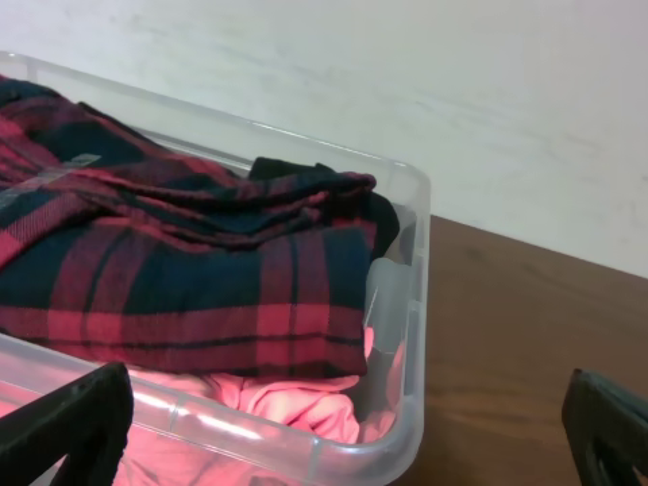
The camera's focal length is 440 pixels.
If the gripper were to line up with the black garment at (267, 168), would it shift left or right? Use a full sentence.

Horizontally, the black garment at (267, 168) is offset from the gripper to the left.

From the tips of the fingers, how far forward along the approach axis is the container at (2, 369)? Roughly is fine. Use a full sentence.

Only counting the approach direction, the container is forward of the fingertip plane by 2 inches.

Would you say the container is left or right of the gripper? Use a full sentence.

Aligning the TCP with the container requires a shift to the left.

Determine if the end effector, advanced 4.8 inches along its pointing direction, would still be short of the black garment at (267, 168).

yes

